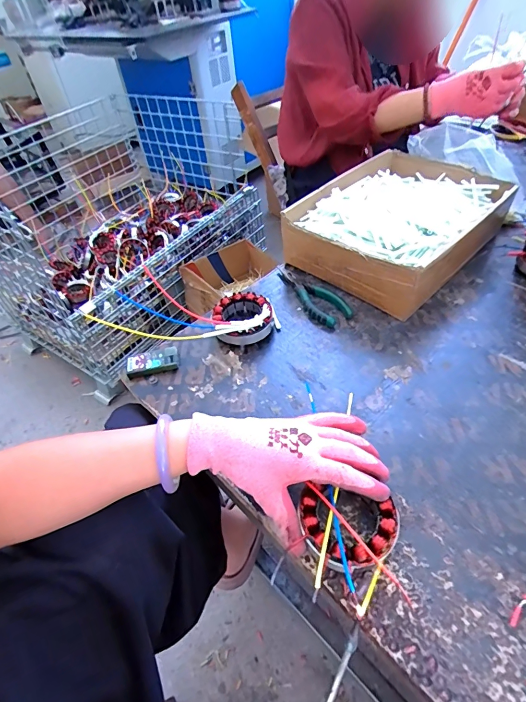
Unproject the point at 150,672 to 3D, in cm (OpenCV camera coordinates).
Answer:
(-10.8, 31.0, 36.6)

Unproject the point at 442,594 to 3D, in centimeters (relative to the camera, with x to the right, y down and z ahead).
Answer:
(14.9, 20.2, 31.6)

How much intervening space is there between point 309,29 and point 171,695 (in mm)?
1330

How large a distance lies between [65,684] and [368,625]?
0.257 metres

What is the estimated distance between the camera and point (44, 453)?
32.2cm

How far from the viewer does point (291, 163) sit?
3.456ft

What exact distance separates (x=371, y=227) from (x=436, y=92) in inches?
14.97

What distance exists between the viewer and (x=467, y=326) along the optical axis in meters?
0.524

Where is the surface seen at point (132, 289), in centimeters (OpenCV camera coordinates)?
(-36.2, -17.2, 105.7)

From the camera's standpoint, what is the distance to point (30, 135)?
5.510 feet

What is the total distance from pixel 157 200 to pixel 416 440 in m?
1.331

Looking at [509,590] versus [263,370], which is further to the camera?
[263,370]

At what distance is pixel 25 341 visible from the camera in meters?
1.434

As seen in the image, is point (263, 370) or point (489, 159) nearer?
point (263, 370)

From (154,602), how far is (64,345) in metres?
0.977

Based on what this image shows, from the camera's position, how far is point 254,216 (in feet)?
4.504

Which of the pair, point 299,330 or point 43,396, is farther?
point 43,396

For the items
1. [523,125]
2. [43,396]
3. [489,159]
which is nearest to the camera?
[489,159]

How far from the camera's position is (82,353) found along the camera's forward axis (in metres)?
1.132

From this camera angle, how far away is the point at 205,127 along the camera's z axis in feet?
4.633

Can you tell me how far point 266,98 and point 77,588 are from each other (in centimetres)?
128.0

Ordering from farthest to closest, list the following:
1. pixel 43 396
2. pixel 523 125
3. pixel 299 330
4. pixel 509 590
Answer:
pixel 43 396, pixel 523 125, pixel 299 330, pixel 509 590

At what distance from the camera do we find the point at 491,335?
0.509 m
